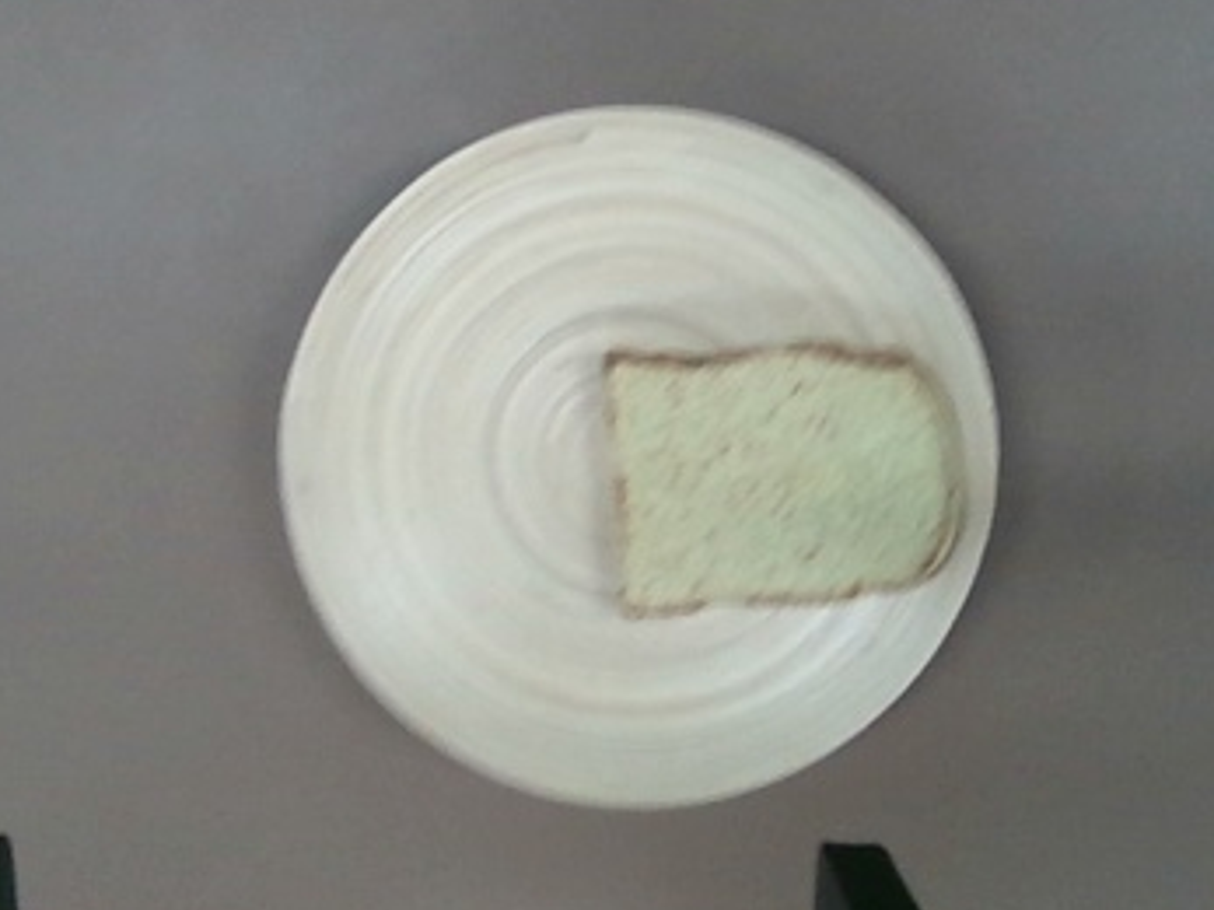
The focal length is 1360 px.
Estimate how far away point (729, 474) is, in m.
0.580
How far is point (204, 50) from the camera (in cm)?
60.9
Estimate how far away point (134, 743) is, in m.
0.664
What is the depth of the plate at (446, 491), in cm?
59.2
